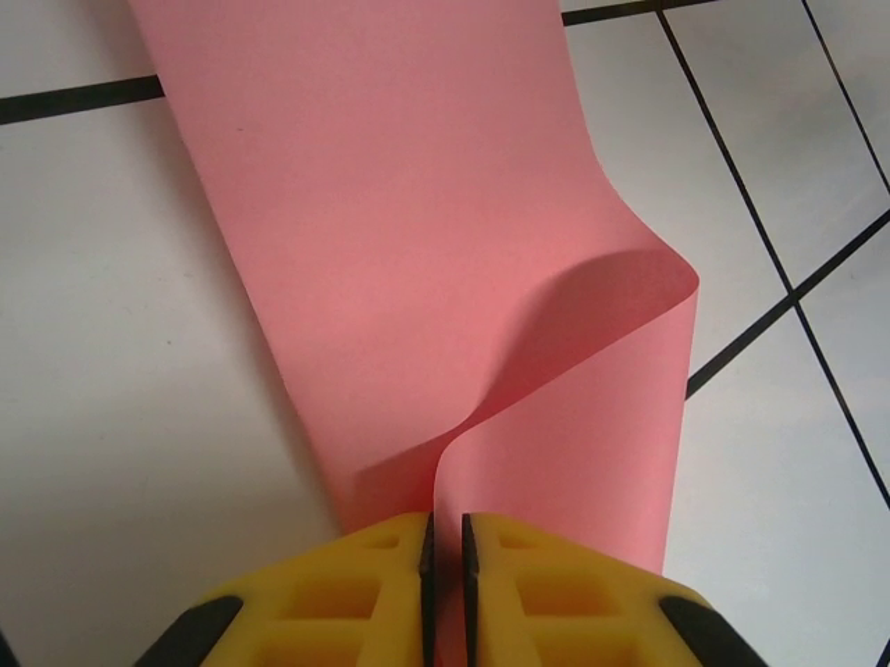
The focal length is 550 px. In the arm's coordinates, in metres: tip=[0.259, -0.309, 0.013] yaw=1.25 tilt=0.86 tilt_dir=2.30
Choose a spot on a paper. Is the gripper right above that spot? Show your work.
Paper: at (477, 320)
Going straight down, the gripper lands at: (450, 536)
Error right in the picture ≈ 0.007 m
Error up in the picture ≈ 0.040 m
Picture right, in the arm's axes = (cos(yaw), sin(yaw)) = (cos(1.25), sin(1.25)) = (0.315, 0.949)
Picture up, in the arm's axes = (-sin(yaw), cos(yaw)) = (-0.949, 0.315)
Move = error right × picture right + error up × picture up = 0.007 × (0.315, 0.949) + 0.040 × (-0.949, 0.315) = (-0.036, 0.019) m
New position = tip + move = (0.259, -0.309) + (-0.036, 0.019) = (0.223, -0.290) m
Length of the move = √((-0.036)² + 0.019²) = 0.041 m
Lined up (within 0.02 m)? 0.041 ≥ 0.02, so no
